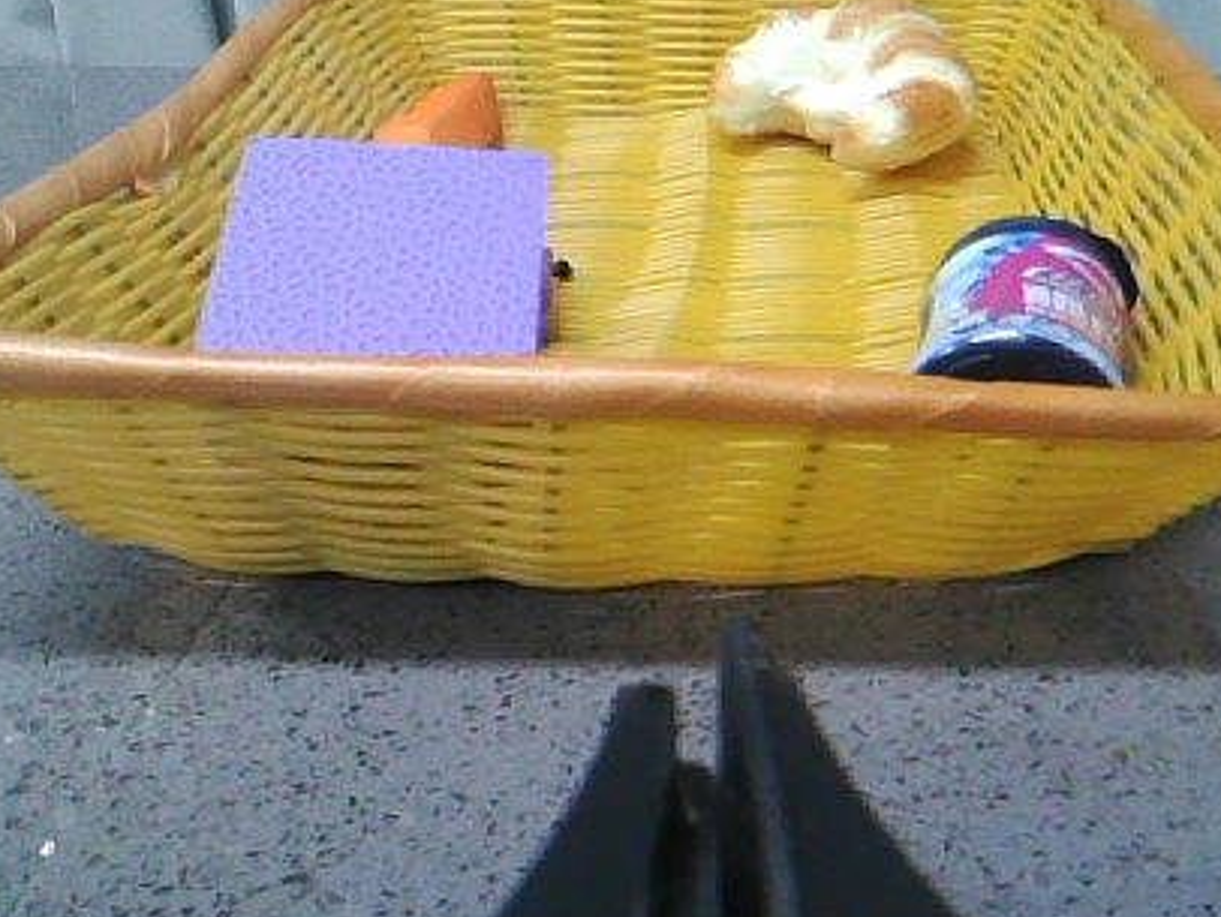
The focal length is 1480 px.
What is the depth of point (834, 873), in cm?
8.3
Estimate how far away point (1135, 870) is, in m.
0.231
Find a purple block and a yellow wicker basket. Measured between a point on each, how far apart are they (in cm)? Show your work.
Purple block: at (362, 248), depth: about 28.1 cm
Yellow wicker basket: at (723, 422), depth: about 24.9 cm
Offset in the image plane: about 7.5 cm
Depth offset = 28.1 - 24.9 = 3.2 cm
Straight-line distance = sqrt(offset in the image plane^2 + depth offset^2) = sqrt(7.5^2 + 3.2^2) = 8.2 cm
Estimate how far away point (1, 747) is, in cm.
26.3
